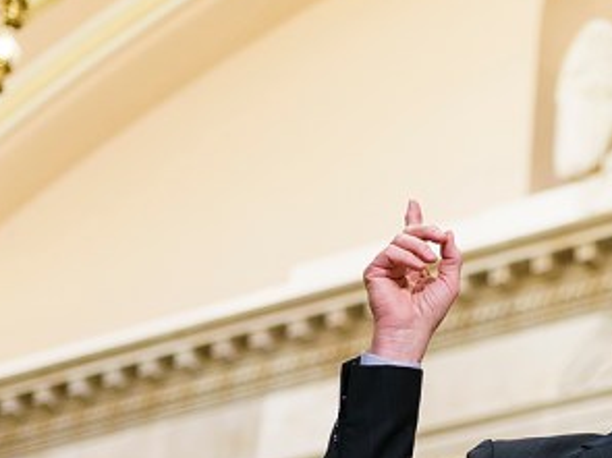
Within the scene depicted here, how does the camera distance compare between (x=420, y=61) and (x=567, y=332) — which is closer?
(x=567, y=332)

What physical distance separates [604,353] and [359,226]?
2052mm

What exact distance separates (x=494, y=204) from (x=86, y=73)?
2742 mm

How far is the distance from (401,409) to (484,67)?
9.04 meters

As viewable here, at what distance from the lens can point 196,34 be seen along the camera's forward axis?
1286 centimetres

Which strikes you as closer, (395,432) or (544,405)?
(395,432)

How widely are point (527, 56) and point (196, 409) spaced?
2318 millimetres

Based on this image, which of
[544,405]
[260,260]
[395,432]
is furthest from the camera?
[260,260]

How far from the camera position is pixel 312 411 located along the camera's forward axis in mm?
10842

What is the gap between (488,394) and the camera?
33.6 feet

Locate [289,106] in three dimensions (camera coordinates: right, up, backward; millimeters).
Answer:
(-85, 632, -12520)

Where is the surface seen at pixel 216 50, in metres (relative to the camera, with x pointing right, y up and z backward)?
(-0.47, 0.95, -12.94)

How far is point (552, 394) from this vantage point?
32.8 feet

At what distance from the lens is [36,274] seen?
12893mm

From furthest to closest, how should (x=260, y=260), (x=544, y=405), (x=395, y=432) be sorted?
1. (x=260, y=260)
2. (x=544, y=405)
3. (x=395, y=432)

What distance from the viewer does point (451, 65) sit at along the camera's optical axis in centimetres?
1195

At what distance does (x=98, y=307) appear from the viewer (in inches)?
492

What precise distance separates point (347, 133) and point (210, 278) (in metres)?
1.00

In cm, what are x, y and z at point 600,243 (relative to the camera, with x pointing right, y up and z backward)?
(122, -6, -1000)

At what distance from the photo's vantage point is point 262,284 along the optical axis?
1191 centimetres

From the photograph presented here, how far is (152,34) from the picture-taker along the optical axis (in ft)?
42.0

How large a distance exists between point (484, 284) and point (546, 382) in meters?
0.55

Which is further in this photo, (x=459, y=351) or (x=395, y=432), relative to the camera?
(x=459, y=351)
